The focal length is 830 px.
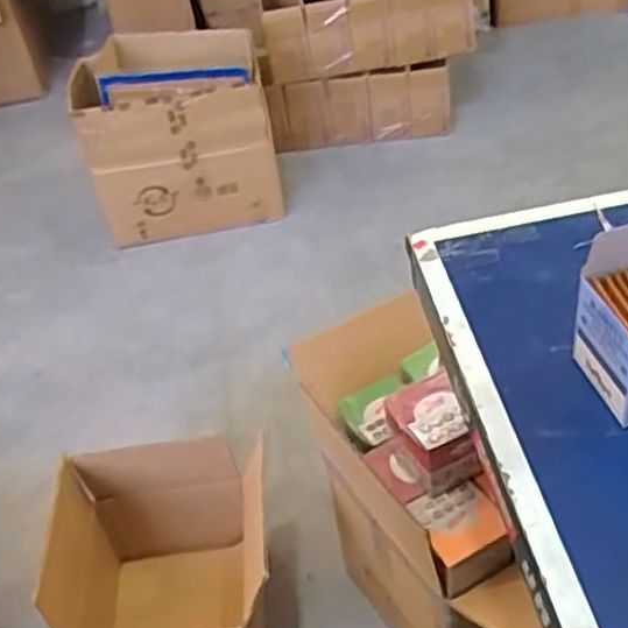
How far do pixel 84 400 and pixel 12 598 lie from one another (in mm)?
509

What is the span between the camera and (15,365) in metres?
1.97

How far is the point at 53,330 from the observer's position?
2020 mm

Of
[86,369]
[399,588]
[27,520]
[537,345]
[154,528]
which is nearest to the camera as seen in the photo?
[537,345]

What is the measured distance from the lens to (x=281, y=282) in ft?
6.85

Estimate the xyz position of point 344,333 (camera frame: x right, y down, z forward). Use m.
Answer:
(0.044, 0.030, 1.186)

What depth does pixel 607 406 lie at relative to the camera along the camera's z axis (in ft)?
1.84

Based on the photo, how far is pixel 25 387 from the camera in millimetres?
1924

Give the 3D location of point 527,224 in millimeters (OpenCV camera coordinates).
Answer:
(193, -80, 751)

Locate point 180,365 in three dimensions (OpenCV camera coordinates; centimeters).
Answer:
(-30.7, 12.0, 191.9)

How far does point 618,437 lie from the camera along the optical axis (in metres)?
0.55

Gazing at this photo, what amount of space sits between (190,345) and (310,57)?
38.28 inches

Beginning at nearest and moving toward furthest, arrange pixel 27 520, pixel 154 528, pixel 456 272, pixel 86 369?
pixel 456 272
pixel 154 528
pixel 27 520
pixel 86 369

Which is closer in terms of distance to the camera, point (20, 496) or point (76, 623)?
point (76, 623)

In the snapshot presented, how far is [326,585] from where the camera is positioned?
1.38 metres

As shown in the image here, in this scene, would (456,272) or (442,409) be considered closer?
(456,272)

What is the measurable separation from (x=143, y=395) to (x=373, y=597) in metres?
0.79

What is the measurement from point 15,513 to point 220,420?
0.45 meters

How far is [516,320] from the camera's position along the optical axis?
0.66 meters

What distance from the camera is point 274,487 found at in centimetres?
154.9

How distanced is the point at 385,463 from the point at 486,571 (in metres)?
0.18

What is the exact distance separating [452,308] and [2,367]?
1.55 m

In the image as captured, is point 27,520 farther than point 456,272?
Yes
